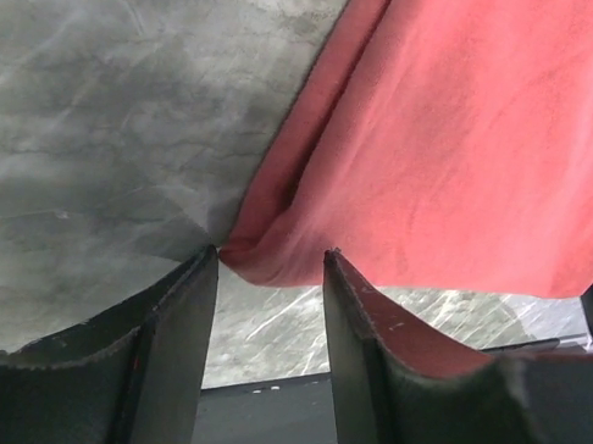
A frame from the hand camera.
Would the tool's pointing direction hit within 4 cm of the cloth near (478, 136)? (yes/no)
=> no
would 2.4 cm of forward travel leave the gripper short of the cloth
(yes/no)
=> yes
